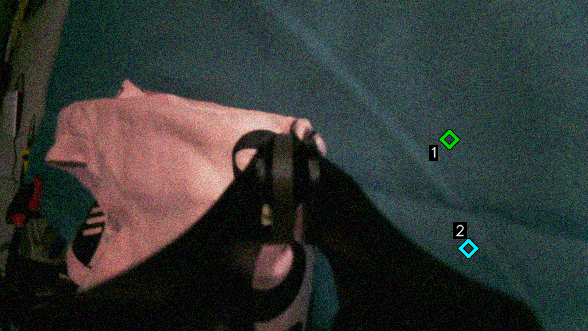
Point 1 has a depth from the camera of 0.122 metres.
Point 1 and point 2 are 0.051 metres apart.
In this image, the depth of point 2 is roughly 0.115 metres.
